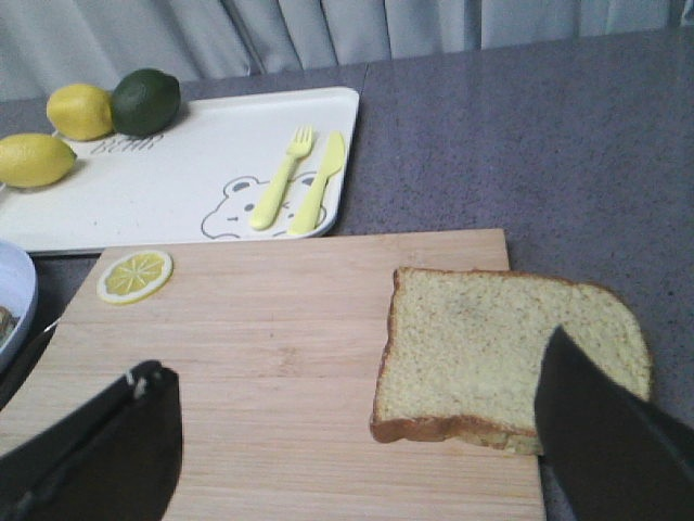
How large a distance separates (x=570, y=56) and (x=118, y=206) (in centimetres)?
51.5

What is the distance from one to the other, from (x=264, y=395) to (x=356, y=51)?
50.9 cm

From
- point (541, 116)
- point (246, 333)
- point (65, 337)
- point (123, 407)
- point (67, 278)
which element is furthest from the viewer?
point (541, 116)

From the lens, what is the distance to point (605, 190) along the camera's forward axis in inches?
17.00

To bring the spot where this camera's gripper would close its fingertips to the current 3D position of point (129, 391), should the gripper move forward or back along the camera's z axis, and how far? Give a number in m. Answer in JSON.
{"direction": "back", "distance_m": 0.019}

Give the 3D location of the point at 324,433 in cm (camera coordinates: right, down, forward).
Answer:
(-1.1, 10.4, 29.9)

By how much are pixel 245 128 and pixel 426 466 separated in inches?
17.37

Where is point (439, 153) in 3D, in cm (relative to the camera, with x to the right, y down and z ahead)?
(9.2, -9.0, 51.1)

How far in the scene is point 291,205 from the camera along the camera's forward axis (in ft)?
1.578

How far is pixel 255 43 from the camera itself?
70.4 cm

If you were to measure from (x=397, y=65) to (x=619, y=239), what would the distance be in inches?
15.07

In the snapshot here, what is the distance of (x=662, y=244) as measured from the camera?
379mm

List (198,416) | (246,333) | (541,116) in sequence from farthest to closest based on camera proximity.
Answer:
(541,116) → (246,333) → (198,416)

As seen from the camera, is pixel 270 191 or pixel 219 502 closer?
pixel 219 502

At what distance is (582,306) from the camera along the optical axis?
314 millimetres

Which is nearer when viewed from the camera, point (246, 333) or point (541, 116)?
point (246, 333)

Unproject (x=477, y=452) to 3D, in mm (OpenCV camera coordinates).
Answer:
(70, 106, 279)

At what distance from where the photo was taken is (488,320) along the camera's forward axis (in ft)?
1.042

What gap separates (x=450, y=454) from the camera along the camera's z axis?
0.280 m

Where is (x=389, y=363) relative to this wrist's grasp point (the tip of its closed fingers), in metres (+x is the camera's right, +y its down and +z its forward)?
(0.024, 0.034, 0.191)

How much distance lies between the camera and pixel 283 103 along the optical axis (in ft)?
2.081

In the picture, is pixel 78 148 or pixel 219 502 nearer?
pixel 219 502

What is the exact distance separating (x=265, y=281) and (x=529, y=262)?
19.4 centimetres

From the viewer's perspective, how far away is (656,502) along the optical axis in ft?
0.238

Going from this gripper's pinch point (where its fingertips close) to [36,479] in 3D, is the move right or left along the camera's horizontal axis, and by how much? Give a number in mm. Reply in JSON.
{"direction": "left", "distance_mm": 44}

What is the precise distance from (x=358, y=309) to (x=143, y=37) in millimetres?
555

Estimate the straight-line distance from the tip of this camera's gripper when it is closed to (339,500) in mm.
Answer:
182
